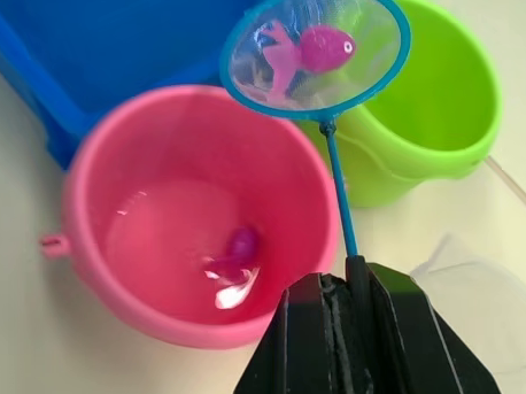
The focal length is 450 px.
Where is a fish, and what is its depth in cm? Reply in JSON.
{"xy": [326, 48], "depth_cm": 17.2}
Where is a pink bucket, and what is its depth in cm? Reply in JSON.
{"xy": [184, 167], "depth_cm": 24.5}
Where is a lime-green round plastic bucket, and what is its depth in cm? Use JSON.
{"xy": [393, 153], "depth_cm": 22.9}
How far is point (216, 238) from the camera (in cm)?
25.6
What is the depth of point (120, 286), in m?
0.17
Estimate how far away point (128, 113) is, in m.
0.19
